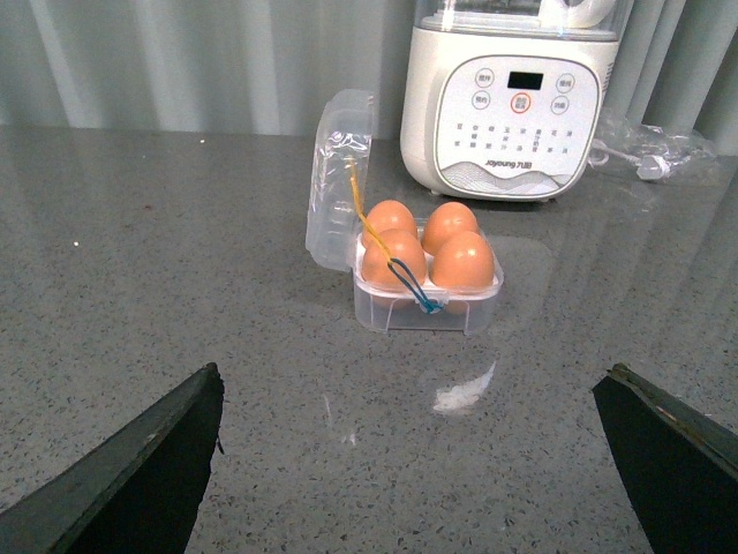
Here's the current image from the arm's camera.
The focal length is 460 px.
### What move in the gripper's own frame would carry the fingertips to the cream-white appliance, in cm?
right 11.9 cm, up 2.6 cm and forward 37.7 cm

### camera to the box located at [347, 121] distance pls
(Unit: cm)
~25.5 cm

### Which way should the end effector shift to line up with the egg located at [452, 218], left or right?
right

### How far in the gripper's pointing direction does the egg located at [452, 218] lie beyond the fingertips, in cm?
~23.4 cm

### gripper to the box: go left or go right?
left

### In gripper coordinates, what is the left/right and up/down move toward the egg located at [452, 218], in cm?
right 5.2 cm and down 5.6 cm

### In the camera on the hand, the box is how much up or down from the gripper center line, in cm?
up 2.0 cm

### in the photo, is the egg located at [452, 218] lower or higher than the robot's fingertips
higher

